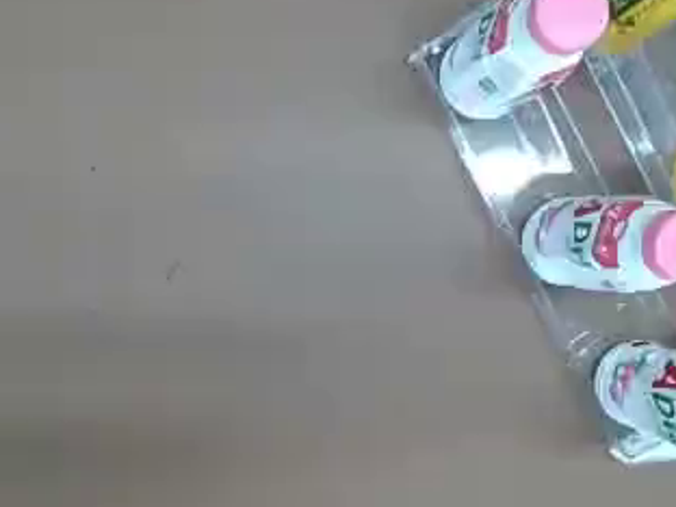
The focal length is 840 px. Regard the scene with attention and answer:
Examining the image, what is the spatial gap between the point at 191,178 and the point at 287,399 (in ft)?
0.604

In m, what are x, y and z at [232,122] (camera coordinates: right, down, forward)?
(-0.080, -0.098, 0.632)

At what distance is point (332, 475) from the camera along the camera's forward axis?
648 mm

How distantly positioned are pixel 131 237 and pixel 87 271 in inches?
1.67

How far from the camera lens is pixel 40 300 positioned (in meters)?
0.624

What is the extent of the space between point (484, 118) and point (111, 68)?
27.9cm

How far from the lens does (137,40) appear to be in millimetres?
624

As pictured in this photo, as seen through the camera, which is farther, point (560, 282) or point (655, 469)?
point (655, 469)

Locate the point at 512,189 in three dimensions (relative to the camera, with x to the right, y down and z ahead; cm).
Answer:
(13.1, -4.8, 65.1)

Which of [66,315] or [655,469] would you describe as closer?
[66,315]

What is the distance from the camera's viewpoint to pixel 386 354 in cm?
64.8

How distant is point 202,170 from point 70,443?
234 mm

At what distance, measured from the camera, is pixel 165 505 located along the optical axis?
25.10 inches

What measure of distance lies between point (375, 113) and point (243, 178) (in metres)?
0.111

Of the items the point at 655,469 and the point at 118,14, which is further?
the point at 655,469

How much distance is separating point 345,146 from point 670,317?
0.928 feet

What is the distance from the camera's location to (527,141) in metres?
0.650

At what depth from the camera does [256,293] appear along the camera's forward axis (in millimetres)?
638

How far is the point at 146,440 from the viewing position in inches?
24.98

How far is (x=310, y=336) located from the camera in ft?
2.110

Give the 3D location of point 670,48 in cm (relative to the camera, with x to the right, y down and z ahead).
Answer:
(24.2, -14.9, 63.7)
